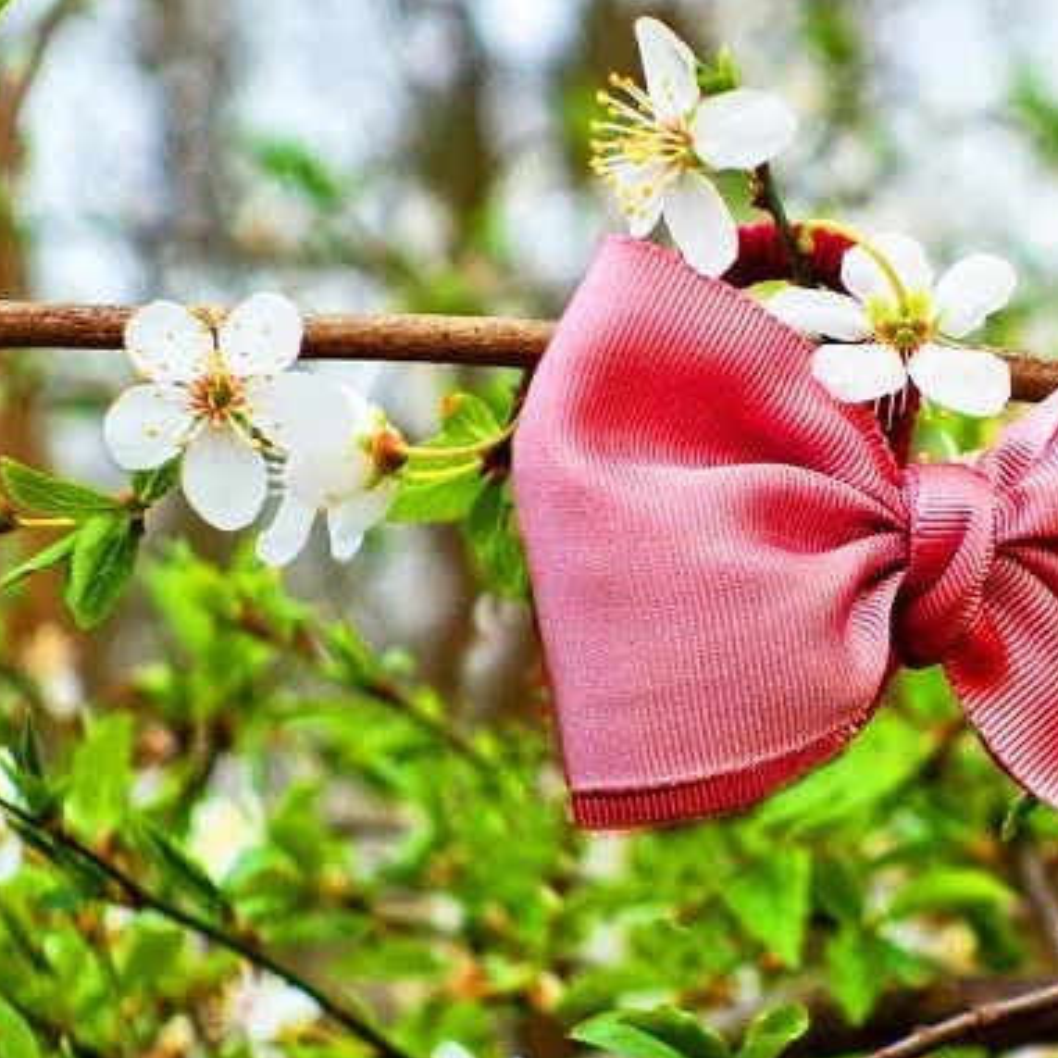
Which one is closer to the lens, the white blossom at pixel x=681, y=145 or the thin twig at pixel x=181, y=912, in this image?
the white blossom
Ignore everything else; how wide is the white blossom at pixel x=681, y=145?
0.9 inches
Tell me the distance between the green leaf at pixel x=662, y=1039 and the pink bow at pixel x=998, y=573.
2.2 inches
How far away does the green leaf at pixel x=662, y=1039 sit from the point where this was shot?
11.9 inches
